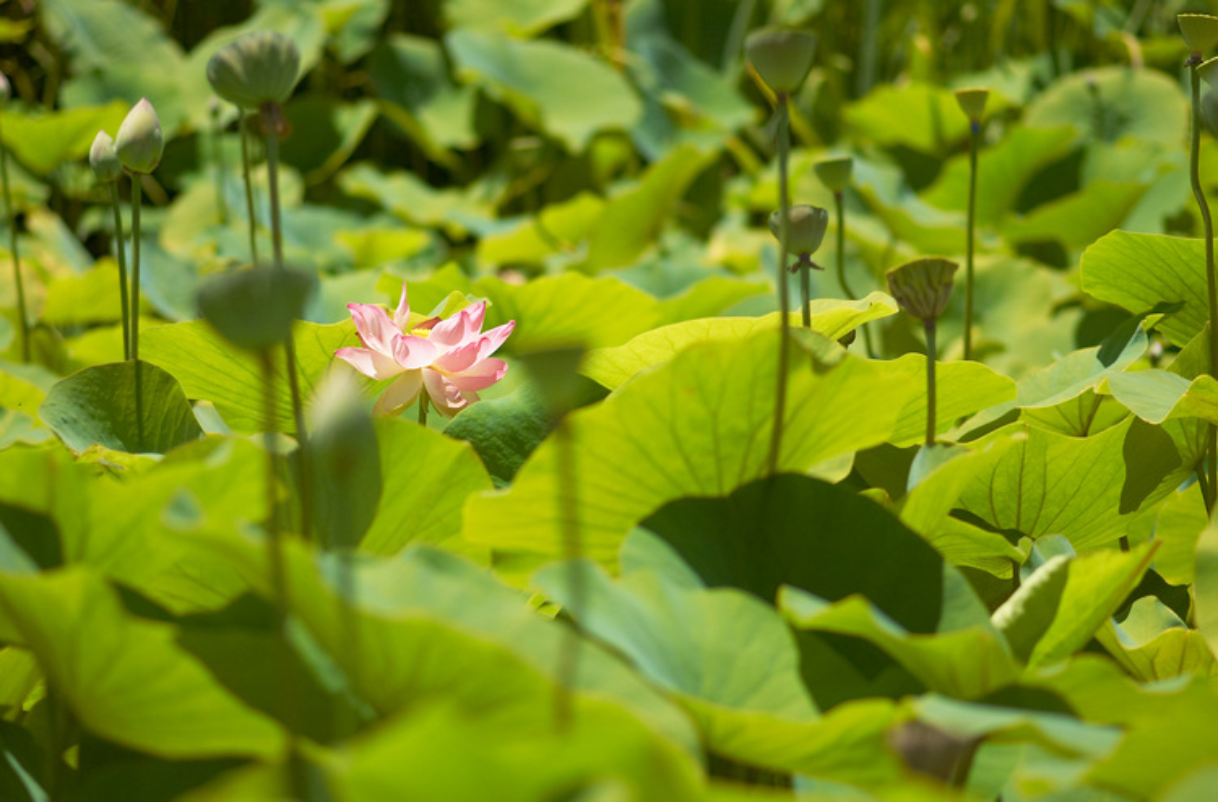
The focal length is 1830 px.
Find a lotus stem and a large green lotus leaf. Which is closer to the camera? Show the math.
Lotus stem: at (294, 380), depth ~ 157.9 cm
Large green lotus leaf: at (436, 632), depth ~ 129.9 cm
Comparison: 129.9 < 157.9
Answer: large green lotus leaf
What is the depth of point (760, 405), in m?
1.638
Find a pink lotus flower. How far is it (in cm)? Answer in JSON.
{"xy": [426, 356], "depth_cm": 205.8}
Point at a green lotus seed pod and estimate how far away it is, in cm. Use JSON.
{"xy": [255, 304], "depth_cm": 127.4}
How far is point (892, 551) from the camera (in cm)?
164.2
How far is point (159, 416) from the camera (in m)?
2.060
